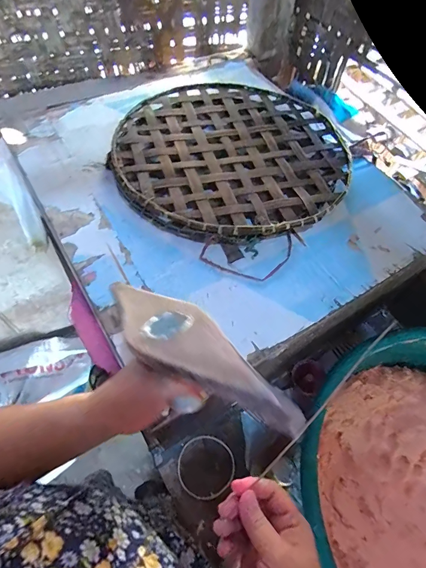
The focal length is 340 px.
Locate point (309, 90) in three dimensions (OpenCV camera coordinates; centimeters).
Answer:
(26.5, -53.4, 92.5)

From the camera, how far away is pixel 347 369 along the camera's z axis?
0.465m

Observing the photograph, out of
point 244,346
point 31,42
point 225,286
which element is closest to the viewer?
point 244,346

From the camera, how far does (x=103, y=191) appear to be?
1.704ft

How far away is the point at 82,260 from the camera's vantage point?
44.3 centimetres

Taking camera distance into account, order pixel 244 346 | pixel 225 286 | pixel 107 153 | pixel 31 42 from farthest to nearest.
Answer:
pixel 31 42 > pixel 107 153 > pixel 225 286 > pixel 244 346

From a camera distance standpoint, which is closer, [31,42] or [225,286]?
[225,286]

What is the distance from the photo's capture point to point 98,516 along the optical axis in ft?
0.878

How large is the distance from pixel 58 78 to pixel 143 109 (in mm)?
384

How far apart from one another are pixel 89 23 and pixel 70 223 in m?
0.585

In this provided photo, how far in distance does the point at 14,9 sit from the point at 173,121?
0.451 m

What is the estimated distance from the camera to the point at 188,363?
22.2 centimetres

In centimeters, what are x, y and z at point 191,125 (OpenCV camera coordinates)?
(-3.8, -28.1, 59.4)

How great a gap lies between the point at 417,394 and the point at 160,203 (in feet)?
1.632

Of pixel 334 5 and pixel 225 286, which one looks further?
pixel 334 5

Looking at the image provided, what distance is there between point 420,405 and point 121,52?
0.985 m

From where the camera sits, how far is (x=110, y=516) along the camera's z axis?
27.5 cm

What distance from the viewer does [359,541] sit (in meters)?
0.423

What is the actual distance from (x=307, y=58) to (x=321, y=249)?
0.688 meters

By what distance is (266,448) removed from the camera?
0.560 metres

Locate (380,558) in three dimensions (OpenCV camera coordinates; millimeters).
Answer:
(207, 340, 415)

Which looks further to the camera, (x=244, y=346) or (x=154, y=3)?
(x=154, y=3)

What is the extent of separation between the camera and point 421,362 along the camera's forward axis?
22.16 inches
